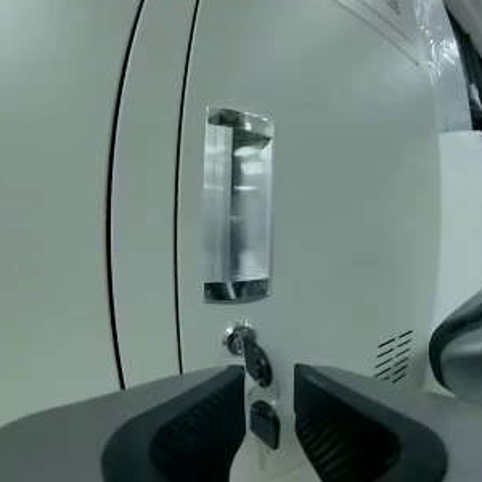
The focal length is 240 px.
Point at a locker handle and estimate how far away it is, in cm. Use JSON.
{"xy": [238, 206], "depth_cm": 13.5}
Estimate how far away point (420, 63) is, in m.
0.238
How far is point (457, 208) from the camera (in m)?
0.250
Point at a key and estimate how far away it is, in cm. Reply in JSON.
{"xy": [253, 360], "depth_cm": 13.4}
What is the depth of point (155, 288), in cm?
11.4
